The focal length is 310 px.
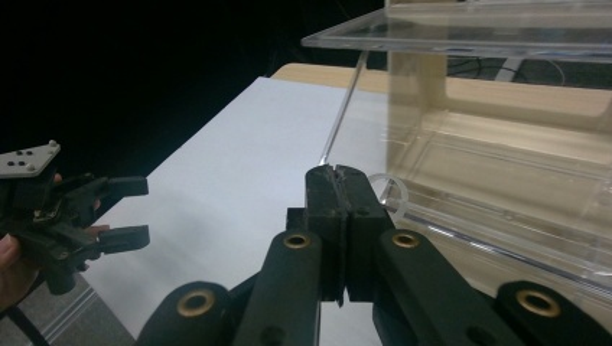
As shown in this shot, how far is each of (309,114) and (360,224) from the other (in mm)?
498

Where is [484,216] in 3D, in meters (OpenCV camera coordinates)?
(0.121, 0.030, 0.211)

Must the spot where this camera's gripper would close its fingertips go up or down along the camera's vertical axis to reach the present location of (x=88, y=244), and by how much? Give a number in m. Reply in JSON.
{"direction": "down", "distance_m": 0.059}

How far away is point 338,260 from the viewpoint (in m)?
0.08

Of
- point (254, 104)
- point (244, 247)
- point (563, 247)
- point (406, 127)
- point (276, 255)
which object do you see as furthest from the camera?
point (254, 104)

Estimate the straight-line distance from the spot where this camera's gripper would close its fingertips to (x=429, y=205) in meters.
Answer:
0.14

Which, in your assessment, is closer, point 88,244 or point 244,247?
point 88,244

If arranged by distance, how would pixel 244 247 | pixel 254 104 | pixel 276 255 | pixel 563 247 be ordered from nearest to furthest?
pixel 276 255
pixel 563 247
pixel 244 247
pixel 254 104

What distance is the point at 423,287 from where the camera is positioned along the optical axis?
0.06 metres

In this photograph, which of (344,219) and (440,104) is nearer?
(344,219)

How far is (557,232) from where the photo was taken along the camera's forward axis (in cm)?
18.9

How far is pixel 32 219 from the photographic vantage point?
0.929 feet

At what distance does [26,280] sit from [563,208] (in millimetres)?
455

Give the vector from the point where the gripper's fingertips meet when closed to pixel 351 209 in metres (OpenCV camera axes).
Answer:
(0.003, 0.003, -0.030)

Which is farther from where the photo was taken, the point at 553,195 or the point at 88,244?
the point at 88,244

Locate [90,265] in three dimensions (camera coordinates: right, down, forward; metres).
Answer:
(-0.315, 0.137, 0.456)

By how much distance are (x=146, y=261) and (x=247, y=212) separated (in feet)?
0.51

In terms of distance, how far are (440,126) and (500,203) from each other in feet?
0.28

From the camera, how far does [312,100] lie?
591 millimetres

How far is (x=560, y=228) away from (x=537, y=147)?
6.7 centimetres

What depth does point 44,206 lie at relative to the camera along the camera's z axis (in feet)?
0.96

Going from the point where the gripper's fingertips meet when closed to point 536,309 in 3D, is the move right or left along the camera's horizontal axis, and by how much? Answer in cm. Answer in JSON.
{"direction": "right", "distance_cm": 3.2}

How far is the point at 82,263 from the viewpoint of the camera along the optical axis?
28.4 cm

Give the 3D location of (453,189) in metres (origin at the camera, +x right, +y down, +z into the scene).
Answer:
(0.107, 0.012, 0.225)

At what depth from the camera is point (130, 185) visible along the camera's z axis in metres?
0.37

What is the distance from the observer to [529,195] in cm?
20.8

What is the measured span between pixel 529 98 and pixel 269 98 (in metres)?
0.48
